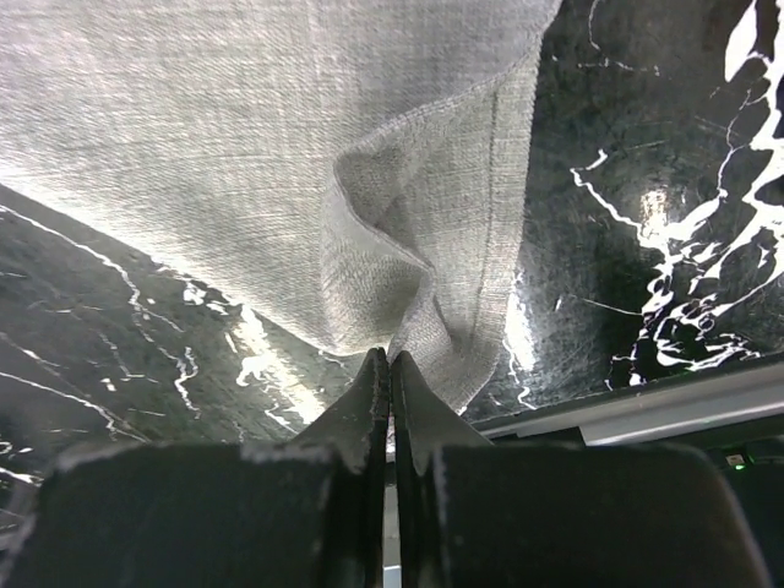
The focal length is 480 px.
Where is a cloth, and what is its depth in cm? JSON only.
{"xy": [316, 156], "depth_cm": 13.1}
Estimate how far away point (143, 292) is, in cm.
16.2
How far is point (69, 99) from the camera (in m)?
0.116
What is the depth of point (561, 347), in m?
0.193
